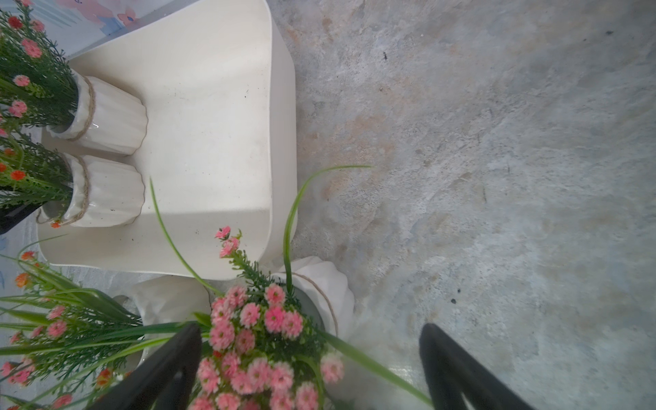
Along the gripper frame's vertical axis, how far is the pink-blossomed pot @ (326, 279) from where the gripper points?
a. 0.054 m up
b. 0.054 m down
b
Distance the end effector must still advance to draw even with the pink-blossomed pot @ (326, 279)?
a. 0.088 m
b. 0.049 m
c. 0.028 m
a
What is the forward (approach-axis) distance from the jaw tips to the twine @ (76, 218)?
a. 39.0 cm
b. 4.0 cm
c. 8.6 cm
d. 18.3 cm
d
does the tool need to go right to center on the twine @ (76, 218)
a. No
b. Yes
a
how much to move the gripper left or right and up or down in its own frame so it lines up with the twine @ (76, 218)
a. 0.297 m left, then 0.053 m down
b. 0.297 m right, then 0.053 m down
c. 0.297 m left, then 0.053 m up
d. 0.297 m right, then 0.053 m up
a
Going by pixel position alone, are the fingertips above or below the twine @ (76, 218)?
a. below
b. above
a
